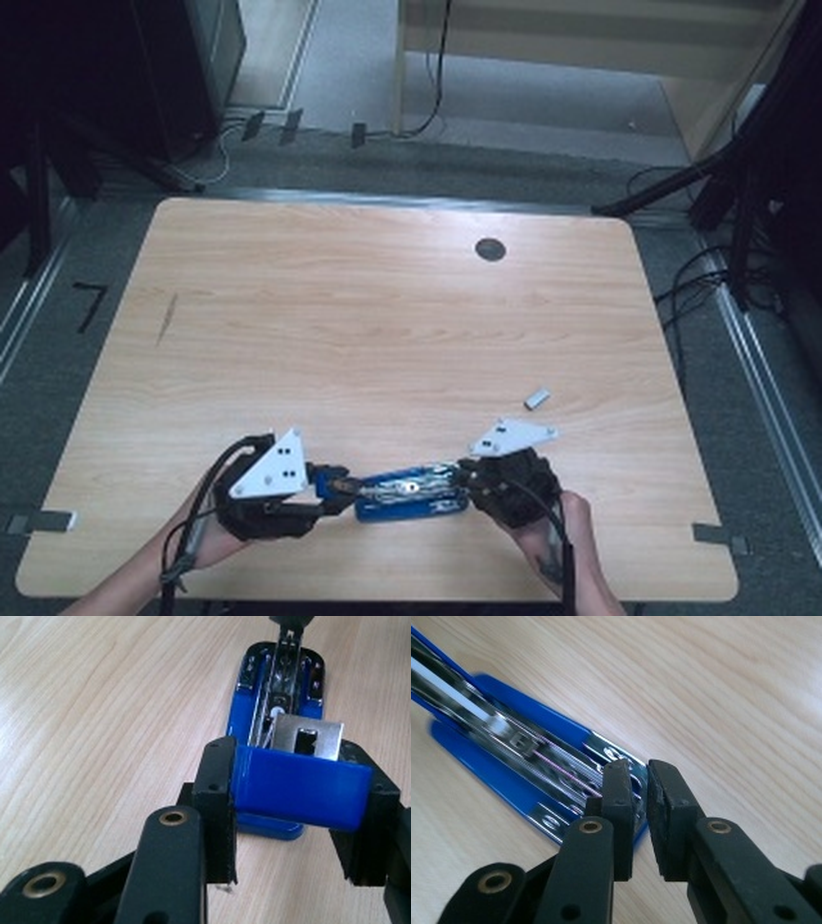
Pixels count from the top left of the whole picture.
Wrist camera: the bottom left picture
Q: Give me the depth of pixel [69, 716]. Measure in cm. Digits only.
A: 23
Q: closer one? pixel [240, 824] / pixel [6, 772]
A: pixel [240, 824]
Q: Where along the depth axis is the metal staple rail at pixel [282, 691], counting from the camera? Measure in cm. Digits only.
A: 19
Q: Please report the distance between the lens and pixel [219, 853]. Measure in cm. Digits only.
A: 8
Q: Pixel [27, 862] and pixel [83, 728]: which is further from the camera?
A: pixel [83, 728]
Q: distance from the metal staple rail at pixel [282, 691] to pixel [27, 862]? Measure in cm. Digits only.
A: 16
Q: What's the depth of pixel [377, 716] in this frame? Measure in cm. Digits only.
A: 21
Q: How far off is pixel [377, 716] from pixel [69, 716]? Measure in cm. Digits only.
A: 20
